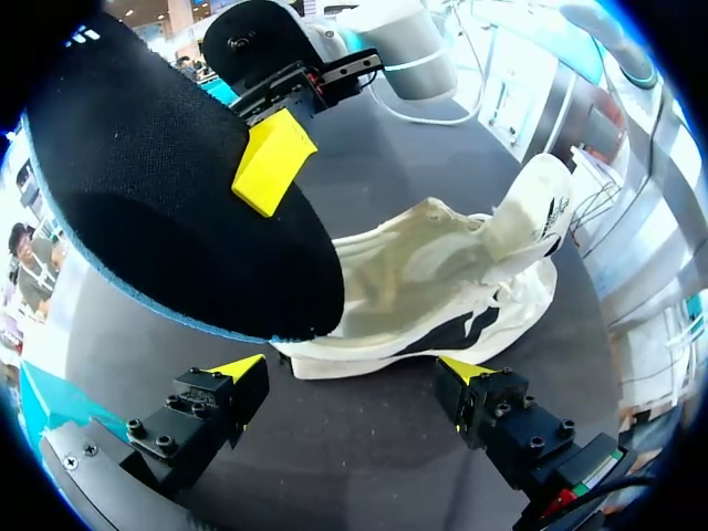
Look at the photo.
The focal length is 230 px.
> Can you tell how far the point at (220, 170) is from the camera?
6.2cm
> What's the depth of the point at (501, 154) in this frame?
38.7cm
> If you stretched a string from the point at (501, 154) straight to the point at (491, 115), how long would it be?
290.7cm
> Which of the point at (491, 115) and the point at (418, 200) is at the front, depth-wise?
the point at (418, 200)
> What is the true 3D distance from the point at (404, 187) to the point at (377, 353)?
25.6cm
> For this image, determine the depth of the point at (377, 353).
12.9cm
> From where the camera sits, does the point at (455, 372) lie nearer than the point at (404, 187)? (yes/no)
yes
